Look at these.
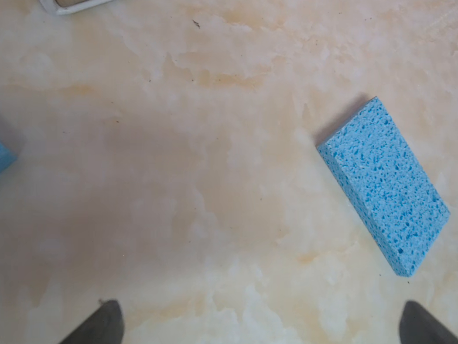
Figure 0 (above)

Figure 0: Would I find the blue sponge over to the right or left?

right

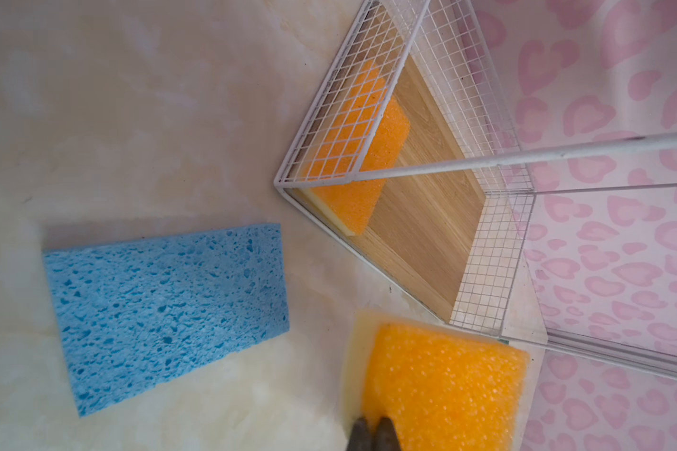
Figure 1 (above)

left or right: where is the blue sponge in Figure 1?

left

